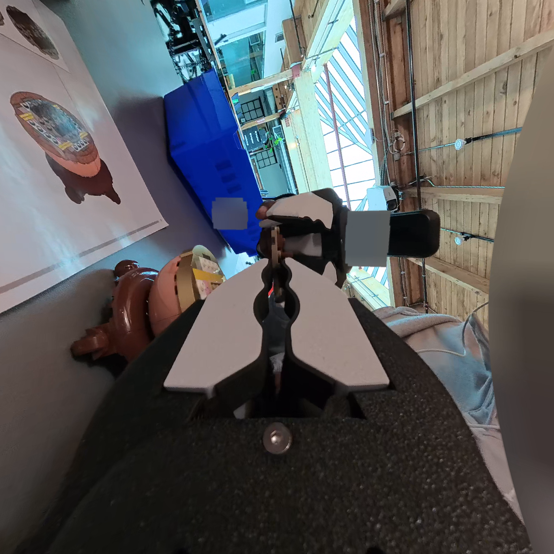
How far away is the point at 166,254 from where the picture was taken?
0.242 metres

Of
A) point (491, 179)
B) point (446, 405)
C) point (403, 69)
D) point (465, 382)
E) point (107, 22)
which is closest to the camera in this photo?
point (446, 405)

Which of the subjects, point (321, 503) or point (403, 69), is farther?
point (403, 69)

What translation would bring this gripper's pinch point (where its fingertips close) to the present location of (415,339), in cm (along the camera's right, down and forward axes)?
(17.3, 8.7, 14.7)

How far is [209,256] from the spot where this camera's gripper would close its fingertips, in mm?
53

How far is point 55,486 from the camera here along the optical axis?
9.1 centimetres

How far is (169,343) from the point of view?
77 millimetres

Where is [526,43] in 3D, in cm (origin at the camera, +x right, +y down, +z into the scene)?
(203.6, -190.8, 189.7)

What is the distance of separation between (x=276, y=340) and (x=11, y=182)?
0.308 metres

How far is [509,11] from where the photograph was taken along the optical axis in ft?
7.163

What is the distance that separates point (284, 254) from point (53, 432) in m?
0.141

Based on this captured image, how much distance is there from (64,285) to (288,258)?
0.118m

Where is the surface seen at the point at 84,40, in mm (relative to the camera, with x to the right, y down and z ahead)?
(-178, -219, 215)

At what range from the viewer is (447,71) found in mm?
2985

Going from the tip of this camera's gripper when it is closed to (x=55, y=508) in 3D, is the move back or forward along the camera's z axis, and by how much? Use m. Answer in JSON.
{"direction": "back", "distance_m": 0.100}

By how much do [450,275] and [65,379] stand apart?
4.494m

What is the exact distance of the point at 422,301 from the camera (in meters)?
4.962

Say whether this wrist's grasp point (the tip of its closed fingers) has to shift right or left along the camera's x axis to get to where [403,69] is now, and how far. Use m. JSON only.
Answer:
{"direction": "right", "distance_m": 1.973}

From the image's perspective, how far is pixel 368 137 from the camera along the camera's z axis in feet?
14.251

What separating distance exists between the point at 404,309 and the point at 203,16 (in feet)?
11.434

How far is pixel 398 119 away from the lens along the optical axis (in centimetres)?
389.0

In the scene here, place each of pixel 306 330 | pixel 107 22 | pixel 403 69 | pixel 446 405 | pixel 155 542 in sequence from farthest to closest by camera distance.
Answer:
pixel 403 69 → pixel 107 22 → pixel 306 330 → pixel 446 405 → pixel 155 542

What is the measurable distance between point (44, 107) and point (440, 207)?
465.3cm

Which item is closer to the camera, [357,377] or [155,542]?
[155,542]

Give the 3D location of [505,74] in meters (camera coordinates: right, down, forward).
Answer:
(2.316, -2.053, 2.351)

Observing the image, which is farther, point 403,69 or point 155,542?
point 403,69

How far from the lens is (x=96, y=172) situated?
17.3 cm
